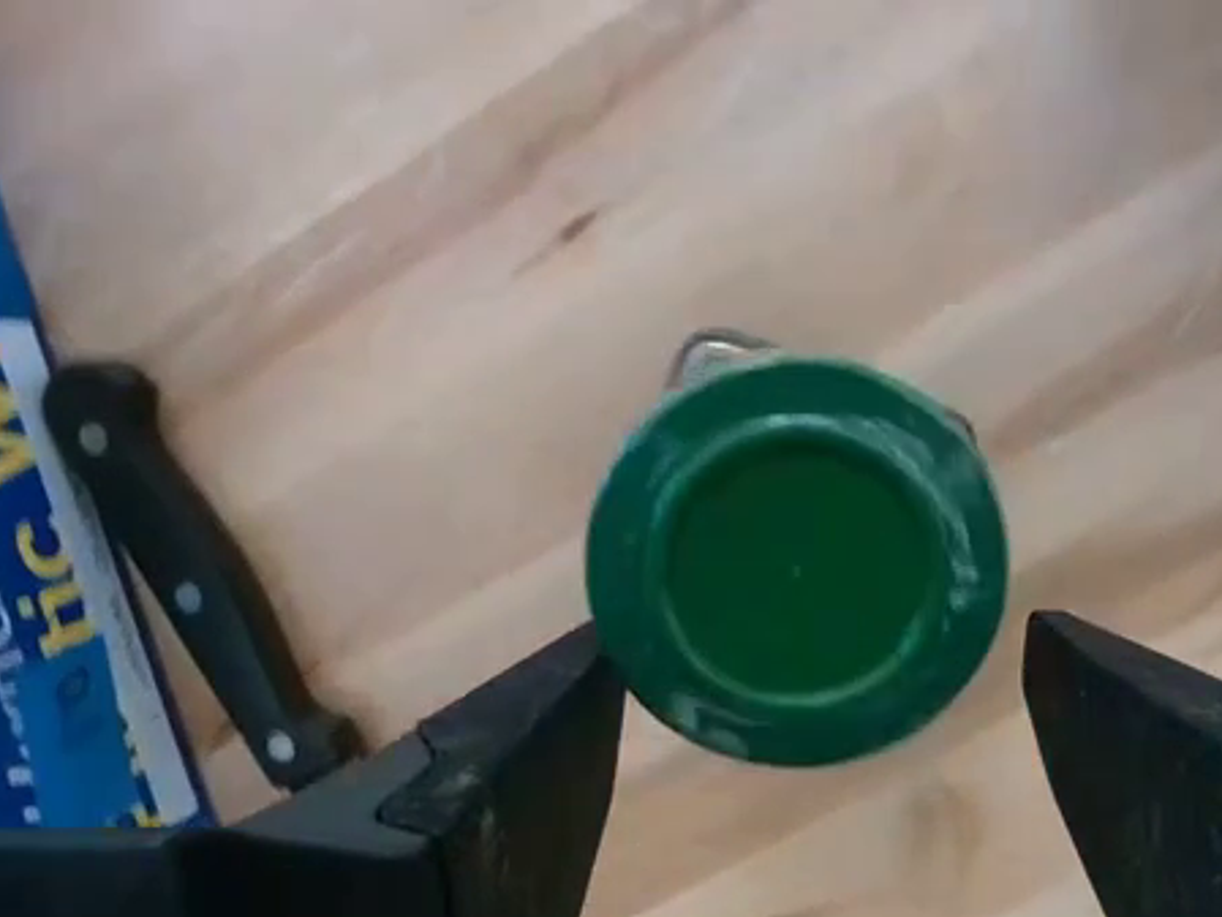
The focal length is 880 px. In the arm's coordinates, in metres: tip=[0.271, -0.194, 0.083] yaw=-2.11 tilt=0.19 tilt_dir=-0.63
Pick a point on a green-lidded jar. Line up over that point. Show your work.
Green-lidded jar: at (796, 531)
Where the gripper would land: (814, 650)
Gap right in the image ≈ -0.004 m
Gap up in the image ≈ 0.019 m
Image right, in the arm's axes = (cos(yaw), sin(yaw)) = (cos(-2.11), sin(-2.11)) = (-0.513, -0.858)
Image up, in the arm's axes = (-sin(yaw), cos(yaw)) = (0.858, -0.513)
Move = gap right × image right + gap up × image up = -0.004 × (-0.513, -0.858) + 0.019 × (0.858, -0.513) = (0.018, -0.006) m
New position = tip + move = (0.271, -0.194) + (0.018, -0.006) = (0.289, -0.200) m
Length of the move = √(0.018² + (-0.006)²) = 0.019 m
Lined up before moving (within 0.02 m)? 0.019 < 0.02, so yes
